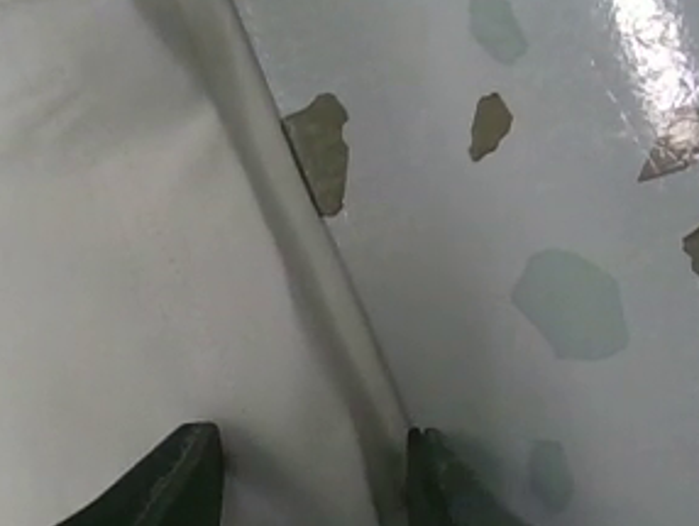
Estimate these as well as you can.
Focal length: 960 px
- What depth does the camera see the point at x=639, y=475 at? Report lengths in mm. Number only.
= 146
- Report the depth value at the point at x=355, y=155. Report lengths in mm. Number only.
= 150
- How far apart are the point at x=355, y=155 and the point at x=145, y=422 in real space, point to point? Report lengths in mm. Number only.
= 56
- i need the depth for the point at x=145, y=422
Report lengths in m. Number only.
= 0.159
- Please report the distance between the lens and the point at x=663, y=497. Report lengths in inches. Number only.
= 5.8
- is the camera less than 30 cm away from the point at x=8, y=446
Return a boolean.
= true
